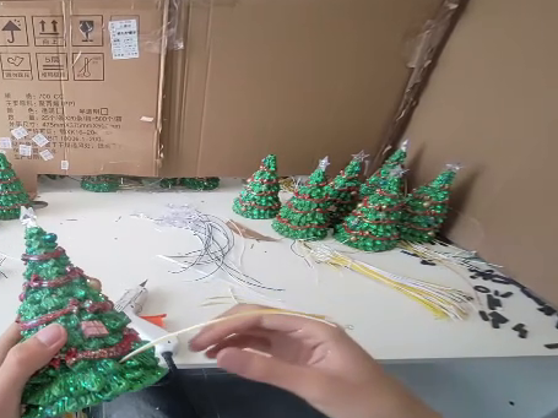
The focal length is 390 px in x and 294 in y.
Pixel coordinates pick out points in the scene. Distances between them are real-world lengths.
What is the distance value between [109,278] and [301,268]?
0.322m

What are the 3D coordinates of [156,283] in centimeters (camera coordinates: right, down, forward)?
(-17.0, 14.6, 55.1)

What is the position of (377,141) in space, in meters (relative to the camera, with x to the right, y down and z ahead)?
(0.191, -0.190, 1.009)

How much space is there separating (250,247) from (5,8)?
726 mm

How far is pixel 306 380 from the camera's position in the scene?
0.266m

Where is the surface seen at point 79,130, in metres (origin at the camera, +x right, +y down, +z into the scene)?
(-0.403, -0.229, 0.753)

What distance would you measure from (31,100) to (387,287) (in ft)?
2.575

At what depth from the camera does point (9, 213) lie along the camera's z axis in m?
0.645

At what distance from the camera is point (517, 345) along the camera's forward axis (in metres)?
0.647

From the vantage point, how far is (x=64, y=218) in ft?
2.337

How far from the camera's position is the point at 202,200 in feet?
3.011

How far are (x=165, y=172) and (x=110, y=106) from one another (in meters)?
0.227

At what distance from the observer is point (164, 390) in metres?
0.547

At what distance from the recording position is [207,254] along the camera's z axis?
683 millimetres

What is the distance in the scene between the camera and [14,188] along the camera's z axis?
644 millimetres

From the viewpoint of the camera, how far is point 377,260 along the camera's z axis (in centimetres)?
78.5
